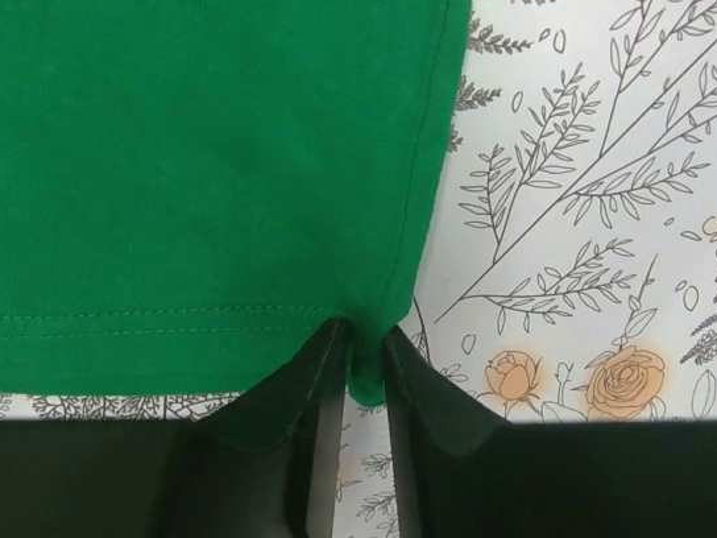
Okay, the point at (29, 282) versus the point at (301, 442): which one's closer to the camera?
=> the point at (301, 442)
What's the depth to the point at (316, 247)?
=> 0.139 m
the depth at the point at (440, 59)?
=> 0.123 m
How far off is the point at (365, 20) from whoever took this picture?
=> 0.119 m
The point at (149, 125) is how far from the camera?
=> 0.125 m
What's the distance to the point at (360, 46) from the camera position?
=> 0.121 m
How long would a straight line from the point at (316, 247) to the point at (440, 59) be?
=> 0.056 m
